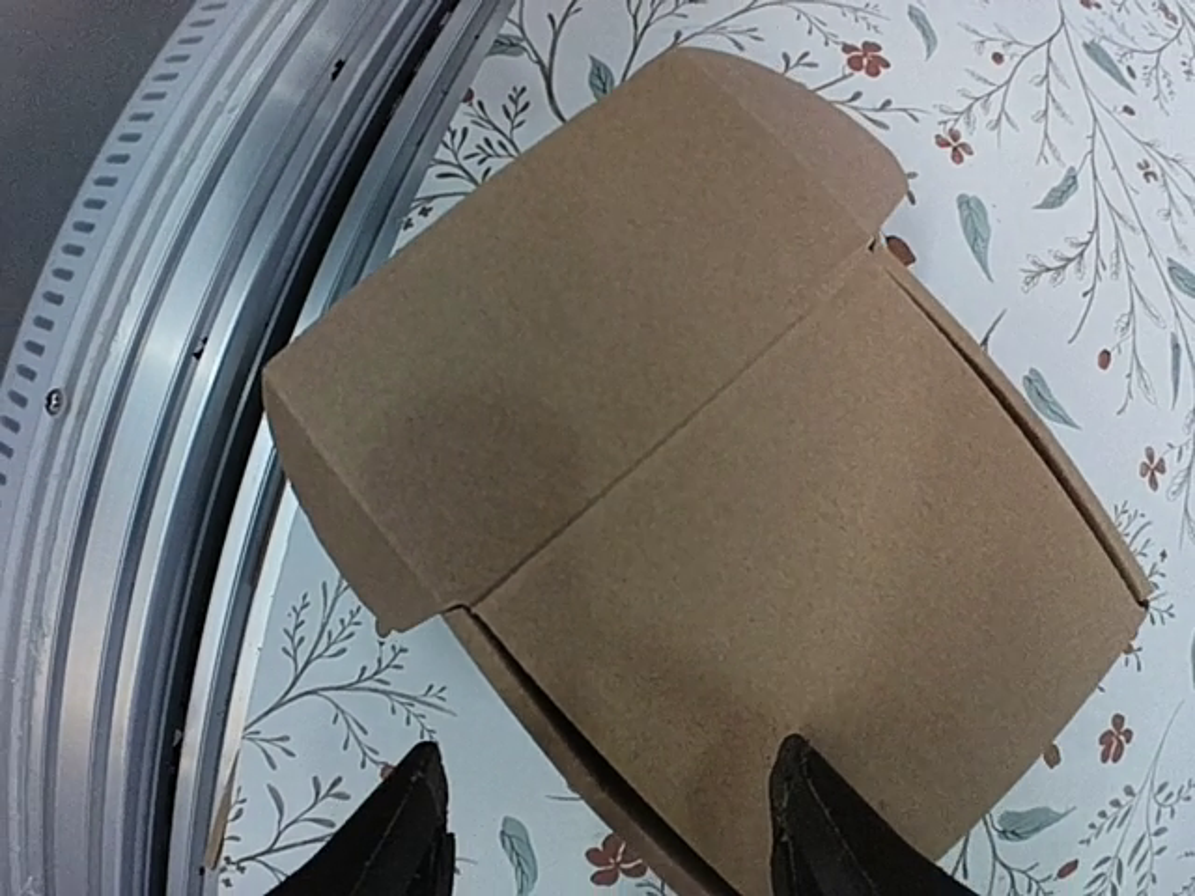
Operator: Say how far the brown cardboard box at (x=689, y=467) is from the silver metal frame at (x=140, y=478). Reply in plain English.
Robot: Somewhere around 0.188 m.
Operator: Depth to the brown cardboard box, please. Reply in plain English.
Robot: Looks like 0.109 m.
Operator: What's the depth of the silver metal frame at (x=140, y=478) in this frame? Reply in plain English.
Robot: Roughly 0.180 m from the viewpoint.
